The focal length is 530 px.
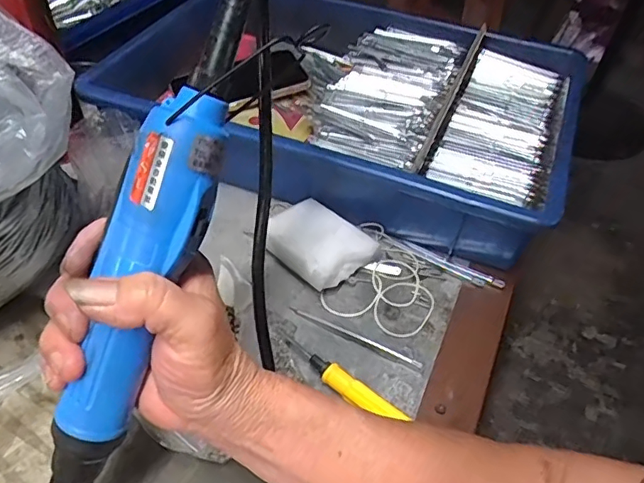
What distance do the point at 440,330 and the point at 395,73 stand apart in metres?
0.273

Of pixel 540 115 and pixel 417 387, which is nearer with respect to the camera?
pixel 417 387

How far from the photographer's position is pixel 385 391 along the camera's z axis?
14.54 inches

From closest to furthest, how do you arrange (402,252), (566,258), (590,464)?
1. (590,464)
2. (402,252)
3. (566,258)

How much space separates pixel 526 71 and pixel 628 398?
77.1 cm

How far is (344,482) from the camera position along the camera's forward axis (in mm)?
263

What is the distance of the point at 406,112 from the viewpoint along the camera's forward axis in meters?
0.514

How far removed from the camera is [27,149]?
283mm

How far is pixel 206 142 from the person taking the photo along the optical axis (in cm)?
21.9

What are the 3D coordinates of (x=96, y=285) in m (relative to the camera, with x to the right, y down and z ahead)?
(-0.091, 0.018, 0.216)

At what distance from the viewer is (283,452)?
0.260m

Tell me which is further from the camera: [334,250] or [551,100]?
[551,100]

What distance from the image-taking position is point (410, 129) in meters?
0.518

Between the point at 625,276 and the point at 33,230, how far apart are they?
132.1 cm

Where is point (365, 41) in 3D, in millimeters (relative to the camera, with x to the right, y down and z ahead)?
(47, -216, 577)

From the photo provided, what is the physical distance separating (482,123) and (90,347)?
0.386m

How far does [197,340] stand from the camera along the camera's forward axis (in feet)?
0.744

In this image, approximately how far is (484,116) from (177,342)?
0.377m

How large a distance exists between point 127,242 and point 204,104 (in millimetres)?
67

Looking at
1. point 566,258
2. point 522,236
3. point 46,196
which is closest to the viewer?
point 46,196

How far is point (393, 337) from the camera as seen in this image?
398mm

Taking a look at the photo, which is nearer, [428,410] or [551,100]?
[428,410]

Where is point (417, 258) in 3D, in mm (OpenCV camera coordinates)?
(80, 15, 446)
